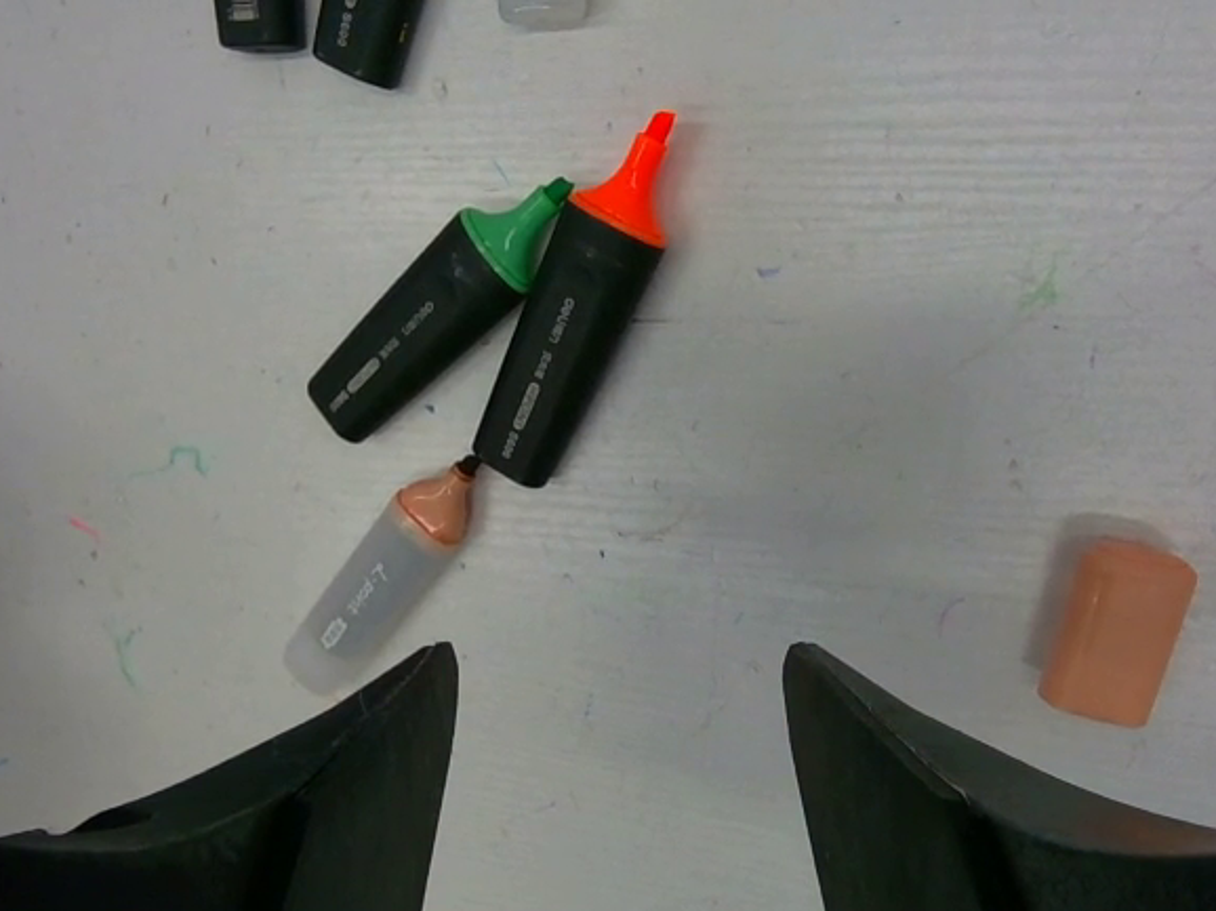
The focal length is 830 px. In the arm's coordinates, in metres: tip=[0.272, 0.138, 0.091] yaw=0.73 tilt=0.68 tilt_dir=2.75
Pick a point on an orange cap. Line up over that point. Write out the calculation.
Orange cap: pixel (1130, 594)
Spot straight below the gripper: (721, 507)
Gap right in the image ≈ 0.096 m
Gap up in the image ≈ -0.008 m
Image right, in the arm's axes = (cos(yaw), sin(yaw)) = (cos(0.73), sin(0.73)) = (0.745, 0.667)
Image up, in the arm's axes = (-sin(yaw), cos(yaw)) = (-0.667, 0.745)
Move = gap right · image right + gap up · image up = 0.096 · (0.745, 0.667) + (-0.008) · (-0.667, 0.745) = (0.077, 0.058) m
Target = tip + move = (0.272, 0.138) + (0.077, 0.058) = (0.349, 0.196) m
Distance to move = √(0.077² + 0.058²) = 0.096 m
Lined up already (within 0.02 m)? 0.096 ≥ 0.02, so no
